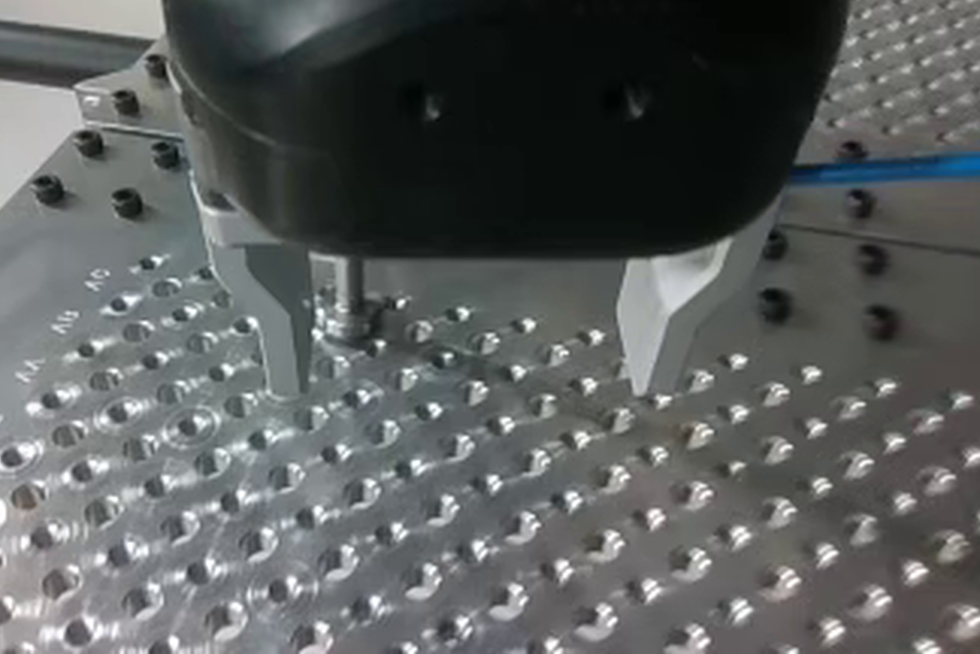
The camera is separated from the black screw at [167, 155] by 33.2 cm.
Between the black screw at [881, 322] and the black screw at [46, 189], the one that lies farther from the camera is the black screw at [46, 189].
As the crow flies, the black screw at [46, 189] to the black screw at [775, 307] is 23.9 cm.
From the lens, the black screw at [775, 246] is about 29.5 cm away.
